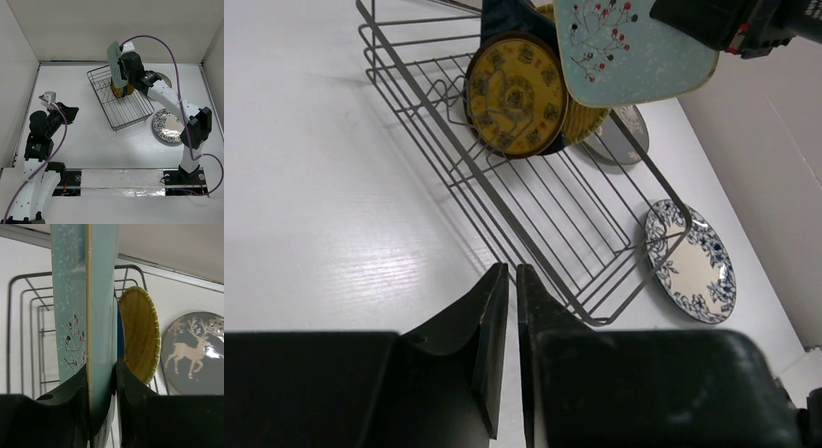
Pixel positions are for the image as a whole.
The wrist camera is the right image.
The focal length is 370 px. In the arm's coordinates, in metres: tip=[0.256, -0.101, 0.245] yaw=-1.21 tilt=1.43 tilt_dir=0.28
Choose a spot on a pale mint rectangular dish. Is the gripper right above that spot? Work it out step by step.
Pale mint rectangular dish: pixel (635, 51)
Spot straight below the gripper: (391, 361)
Gap right in the image ≈ 0.120 m
Gap up in the image ≈ 0.233 m
Image right, in the arm's axes = (cos(yaw), sin(yaw)) = (cos(-1.21), sin(-1.21)) = (0.353, -0.936)
Image up, in the arm's axes = (-sin(yaw), cos(yaw)) = (0.936, 0.353)
Move = gap right · image right + gap up · image up = 0.120 · (0.353, -0.936) + 0.233 · (0.936, 0.353) = (0.260, -0.030) m
Target = tip + move = (0.256, -0.101) + (0.260, -0.030) = (0.516, -0.131) m
Distance to move = √(0.260² + (-0.030)²) = 0.262 m
Lined up (within 0.02 m)? 0.262 ≥ 0.02, so no
